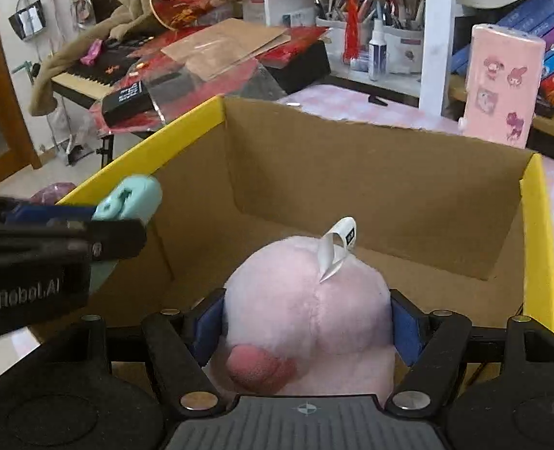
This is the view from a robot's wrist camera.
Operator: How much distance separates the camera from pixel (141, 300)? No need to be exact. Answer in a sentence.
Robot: Seen from the camera, pixel (141, 300) lies at a depth of 24 centimeters.
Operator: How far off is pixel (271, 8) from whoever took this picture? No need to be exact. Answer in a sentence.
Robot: In camera coordinates, pixel (271, 8) has a depth of 69 centimeters.
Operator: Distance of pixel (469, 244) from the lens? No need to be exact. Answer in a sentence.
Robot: Along the camera's viewing axis, pixel (469, 244) is 24 centimeters out.
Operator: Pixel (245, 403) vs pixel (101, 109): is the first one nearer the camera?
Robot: yes
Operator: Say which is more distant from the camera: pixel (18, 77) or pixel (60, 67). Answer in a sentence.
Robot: Between pixel (60, 67) and pixel (18, 77), the one that lies farther from the camera is pixel (18, 77).
